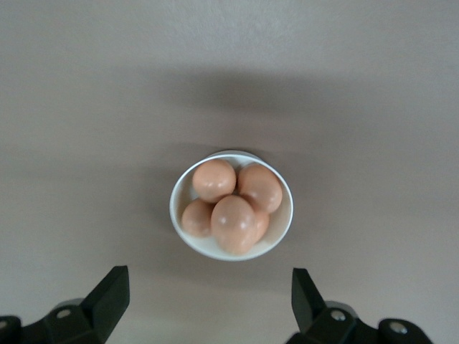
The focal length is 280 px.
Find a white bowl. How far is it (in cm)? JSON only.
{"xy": [183, 193], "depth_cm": 28.1}
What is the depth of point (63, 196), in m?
0.32
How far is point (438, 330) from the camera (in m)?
0.39
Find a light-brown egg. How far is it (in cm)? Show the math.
Pixel: (259, 185)
Opposite edges: (242, 170), (278, 206)
Size in the image = √((278 − 242)² + (206 − 170)²) = 51 px
True size ≈ 4.9 cm
Distance = focal length × true size / size in the image = 280 × 4.9 / 51 = 26.9 cm
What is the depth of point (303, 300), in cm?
12.4
